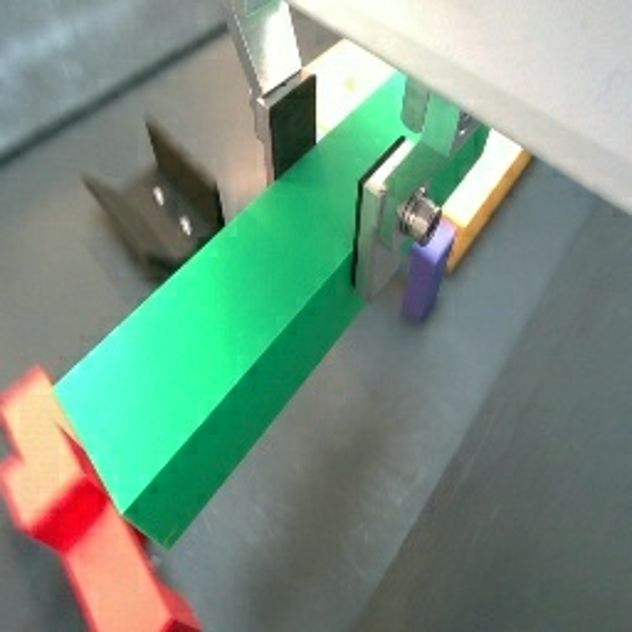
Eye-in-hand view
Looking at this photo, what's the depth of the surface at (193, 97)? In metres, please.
0.520 metres from the camera.
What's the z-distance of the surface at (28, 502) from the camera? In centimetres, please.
It's about 18.6 centimetres away.
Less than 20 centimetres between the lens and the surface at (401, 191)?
Yes.
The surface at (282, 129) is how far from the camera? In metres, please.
I'd estimate 0.133 metres.
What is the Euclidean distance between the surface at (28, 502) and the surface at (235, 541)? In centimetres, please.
Roughly 13.0 centimetres.
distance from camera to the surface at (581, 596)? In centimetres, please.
Looks like 17.8 centimetres.
